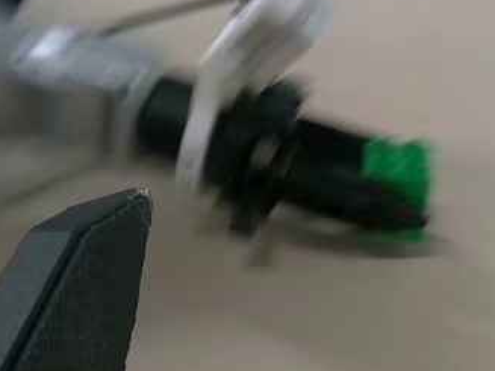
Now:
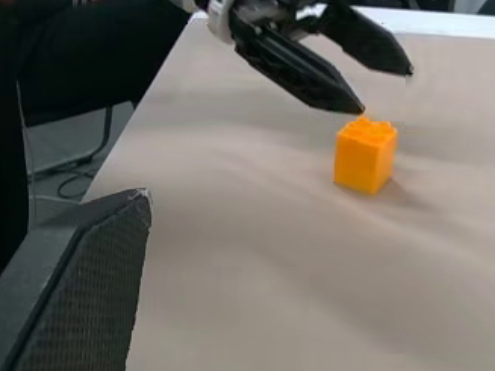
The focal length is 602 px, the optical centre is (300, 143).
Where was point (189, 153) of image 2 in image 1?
hidden
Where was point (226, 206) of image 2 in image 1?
hidden
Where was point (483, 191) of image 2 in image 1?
[352, 102]
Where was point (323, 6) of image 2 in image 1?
moved
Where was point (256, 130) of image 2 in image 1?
hidden
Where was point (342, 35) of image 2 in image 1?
moved
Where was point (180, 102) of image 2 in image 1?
hidden
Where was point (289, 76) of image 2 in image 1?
moved
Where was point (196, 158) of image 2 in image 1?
hidden
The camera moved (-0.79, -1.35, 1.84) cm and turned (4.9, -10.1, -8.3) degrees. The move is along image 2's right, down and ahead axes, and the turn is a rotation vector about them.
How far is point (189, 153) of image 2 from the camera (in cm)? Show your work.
Match in image 1: hidden, so can't triangulate
Depth ~ 40.8 cm
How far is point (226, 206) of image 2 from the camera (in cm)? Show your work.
Match in image 1: hidden, so can't triangulate
Depth ~ 35.4 cm
